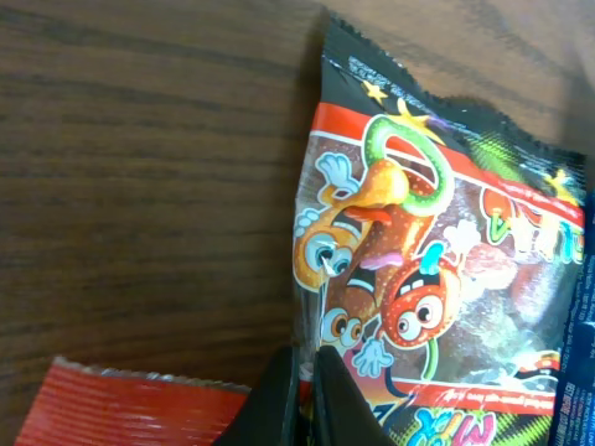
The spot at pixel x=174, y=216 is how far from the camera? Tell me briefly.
It's roughly 9.3 cm from the lens.
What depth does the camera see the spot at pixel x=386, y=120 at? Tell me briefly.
Close to 10.2 cm.
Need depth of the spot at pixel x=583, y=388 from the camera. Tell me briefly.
It's 12.5 cm away.
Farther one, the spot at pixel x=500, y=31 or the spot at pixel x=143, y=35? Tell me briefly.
the spot at pixel x=500, y=31
